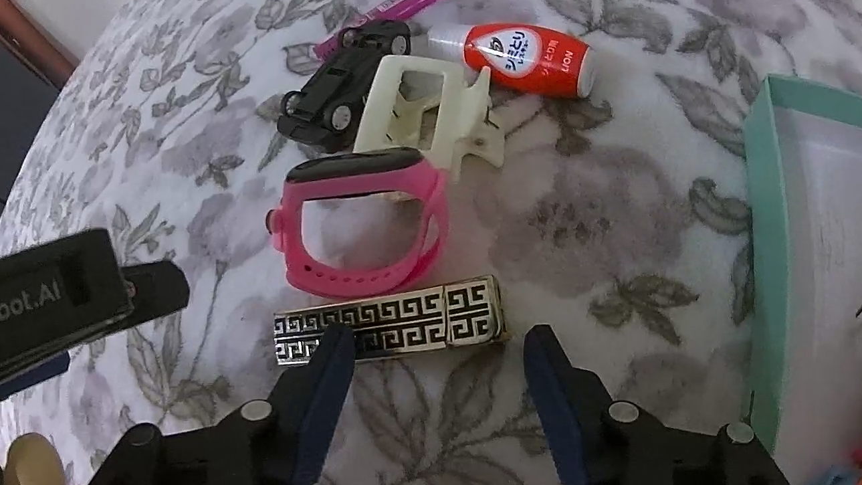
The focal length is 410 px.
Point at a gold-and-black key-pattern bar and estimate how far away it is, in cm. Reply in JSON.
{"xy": [388, 318], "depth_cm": 12.2}
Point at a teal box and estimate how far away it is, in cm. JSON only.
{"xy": [763, 188], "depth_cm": 10.2}
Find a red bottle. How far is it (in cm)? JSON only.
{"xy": [529, 57], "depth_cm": 14.7}
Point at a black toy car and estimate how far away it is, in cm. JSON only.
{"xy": [342, 81], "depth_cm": 16.1}
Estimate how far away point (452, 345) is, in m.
0.116
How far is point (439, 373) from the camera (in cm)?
12.9
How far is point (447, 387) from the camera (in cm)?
12.6
